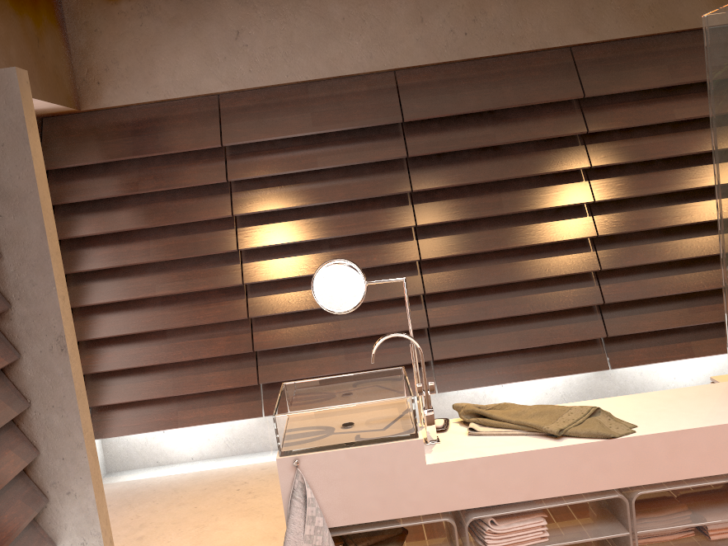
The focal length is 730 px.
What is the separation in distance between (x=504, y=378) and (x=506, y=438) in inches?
75.6

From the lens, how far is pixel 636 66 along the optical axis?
3.98 m

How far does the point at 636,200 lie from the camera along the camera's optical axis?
161 inches

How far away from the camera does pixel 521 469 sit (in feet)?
6.98

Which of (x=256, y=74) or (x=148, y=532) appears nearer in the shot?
(x=148, y=532)

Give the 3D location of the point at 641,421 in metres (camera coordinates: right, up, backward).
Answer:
(0.84, -0.45, -2.23)

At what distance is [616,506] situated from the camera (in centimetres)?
225

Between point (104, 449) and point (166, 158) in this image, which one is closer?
point (166, 158)

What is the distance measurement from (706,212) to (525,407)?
232 cm

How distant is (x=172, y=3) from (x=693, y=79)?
9.25 feet

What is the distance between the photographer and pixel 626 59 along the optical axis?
13.1 ft

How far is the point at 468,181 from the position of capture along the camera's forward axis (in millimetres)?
3964

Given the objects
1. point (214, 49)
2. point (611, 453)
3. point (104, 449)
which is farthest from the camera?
point (104, 449)

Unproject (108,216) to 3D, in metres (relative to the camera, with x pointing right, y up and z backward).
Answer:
(-1.40, 0.31, -3.97)

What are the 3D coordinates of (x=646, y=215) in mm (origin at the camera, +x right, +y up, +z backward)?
(1562, 317, -4053)

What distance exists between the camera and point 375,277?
4.08m

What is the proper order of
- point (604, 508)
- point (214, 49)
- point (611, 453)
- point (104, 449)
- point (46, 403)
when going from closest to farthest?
1. point (611, 453)
2. point (604, 508)
3. point (46, 403)
4. point (214, 49)
5. point (104, 449)

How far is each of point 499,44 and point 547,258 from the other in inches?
47.3

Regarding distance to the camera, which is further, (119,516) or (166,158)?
(166,158)

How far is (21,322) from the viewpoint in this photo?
2.71 metres

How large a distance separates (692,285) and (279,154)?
94.5 inches

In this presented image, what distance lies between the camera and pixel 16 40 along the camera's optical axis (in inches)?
127

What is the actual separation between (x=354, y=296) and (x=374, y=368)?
1767 mm
